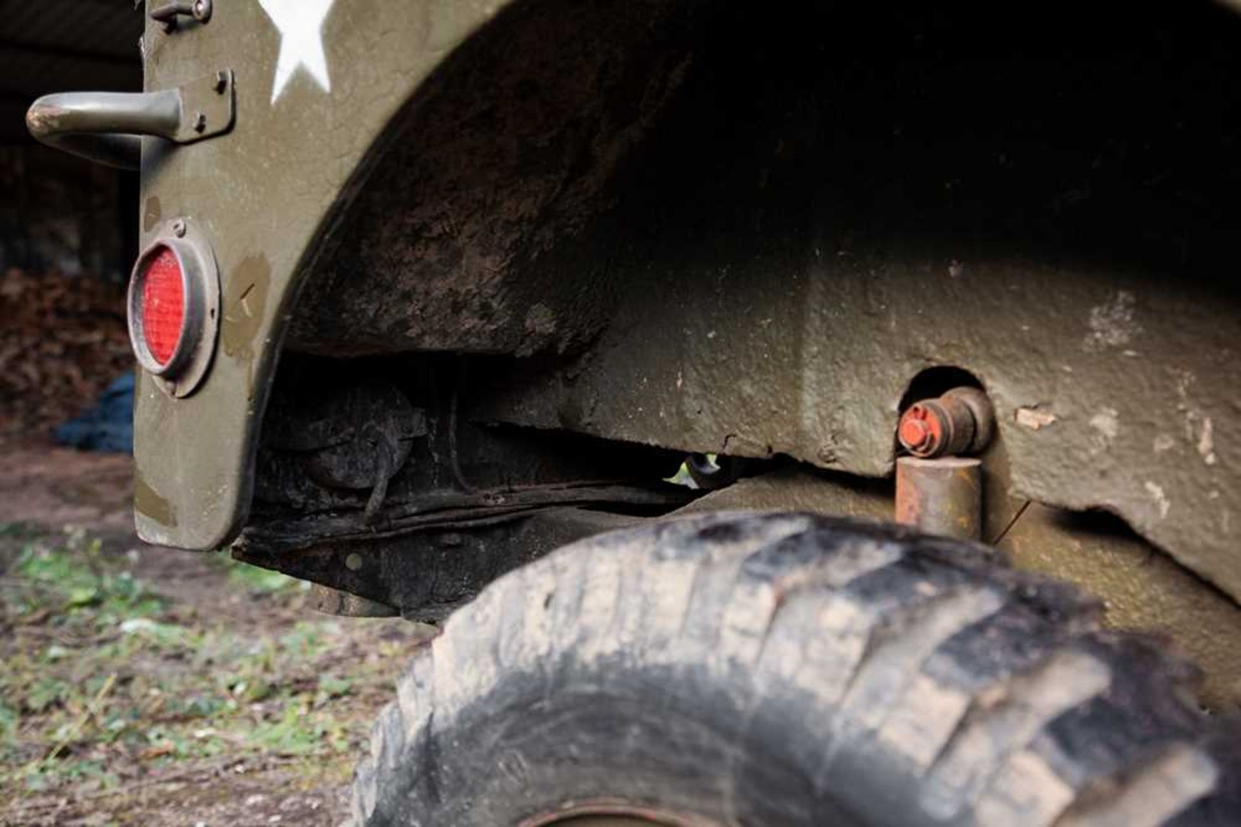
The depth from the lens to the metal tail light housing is 46.9 in.
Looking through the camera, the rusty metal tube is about 45.2 in away.
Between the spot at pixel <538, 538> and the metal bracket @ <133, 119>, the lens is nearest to the metal bracket @ <133, 119>.
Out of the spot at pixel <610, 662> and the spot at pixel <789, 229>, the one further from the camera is the spot at pixel <789, 229>.
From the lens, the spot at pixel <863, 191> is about 47.1 in away.
